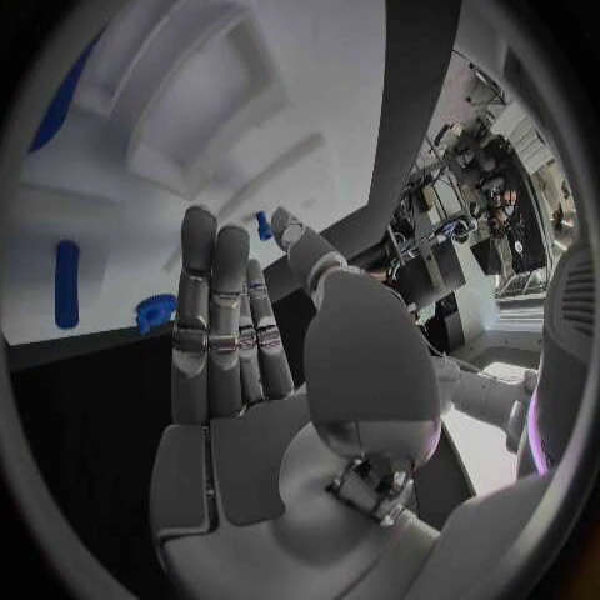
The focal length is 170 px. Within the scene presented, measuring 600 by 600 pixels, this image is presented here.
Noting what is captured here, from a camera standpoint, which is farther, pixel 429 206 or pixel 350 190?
pixel 429 206

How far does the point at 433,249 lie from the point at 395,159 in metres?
1.16

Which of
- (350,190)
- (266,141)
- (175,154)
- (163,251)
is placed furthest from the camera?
(350,190)

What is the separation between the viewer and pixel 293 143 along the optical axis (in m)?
0.10

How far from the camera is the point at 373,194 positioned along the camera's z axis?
0.729ft

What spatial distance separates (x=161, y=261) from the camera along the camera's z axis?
0.444 feet

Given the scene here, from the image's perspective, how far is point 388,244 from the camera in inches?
50.00

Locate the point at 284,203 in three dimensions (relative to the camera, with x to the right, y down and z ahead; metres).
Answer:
(-0.011, -0.077, 0.156)

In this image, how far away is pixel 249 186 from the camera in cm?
11.6

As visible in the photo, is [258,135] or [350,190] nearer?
[258,135]

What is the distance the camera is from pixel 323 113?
84mm

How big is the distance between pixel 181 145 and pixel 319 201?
152 millimetres

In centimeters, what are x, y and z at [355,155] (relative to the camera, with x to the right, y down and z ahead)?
(5.8, -11.1, 13.2)

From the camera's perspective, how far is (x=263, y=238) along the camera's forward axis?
14.1 centimetres

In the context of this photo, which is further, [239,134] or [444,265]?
[444,265]

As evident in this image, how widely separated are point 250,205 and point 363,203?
0.18 metres

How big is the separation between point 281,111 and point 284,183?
0.06 m

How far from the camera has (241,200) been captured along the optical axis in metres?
0.13

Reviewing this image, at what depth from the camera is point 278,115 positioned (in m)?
0.08

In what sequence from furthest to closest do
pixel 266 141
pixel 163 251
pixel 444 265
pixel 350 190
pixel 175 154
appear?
1. pixel 444 265
2. pixel 350 190
3. pixel 163 251
4. pixel 266 141
5. pixel 175 154

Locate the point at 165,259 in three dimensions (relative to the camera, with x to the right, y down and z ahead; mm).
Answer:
(-130, -33, 137)

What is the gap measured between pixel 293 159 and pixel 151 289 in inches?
7.82
